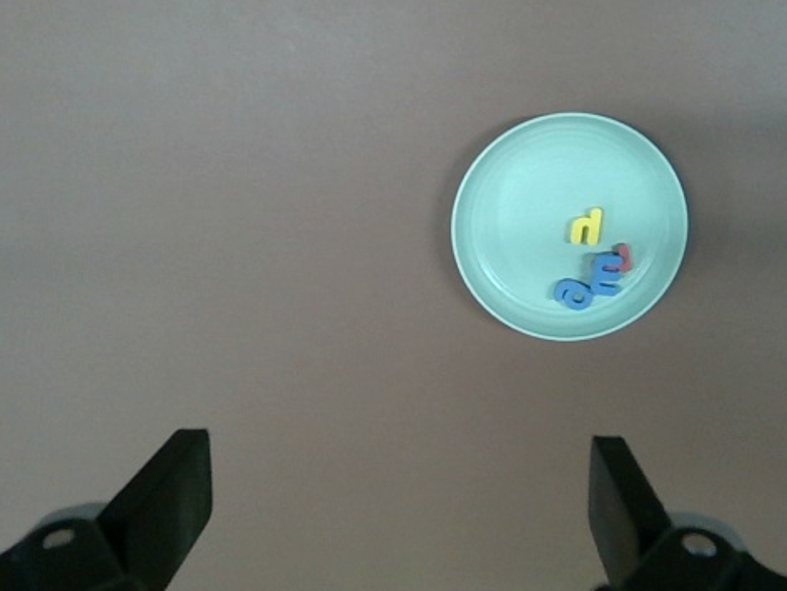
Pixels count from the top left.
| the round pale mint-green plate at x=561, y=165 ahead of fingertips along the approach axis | 41 centimeters |
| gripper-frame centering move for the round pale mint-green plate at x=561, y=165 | right by 11 centimeters, then up by 8 centimeters |
